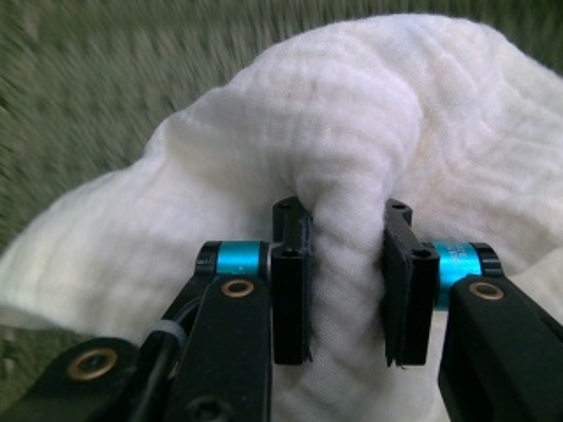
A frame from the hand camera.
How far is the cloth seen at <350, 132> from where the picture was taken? 0.110m.
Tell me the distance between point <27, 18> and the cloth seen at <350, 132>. 0.156m.
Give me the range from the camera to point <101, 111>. 0.160m.
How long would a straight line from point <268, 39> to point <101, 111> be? 0.077m.
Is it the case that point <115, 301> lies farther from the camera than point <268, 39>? No.
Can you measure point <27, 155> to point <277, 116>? 0.104m.
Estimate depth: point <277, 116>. 0.119m.
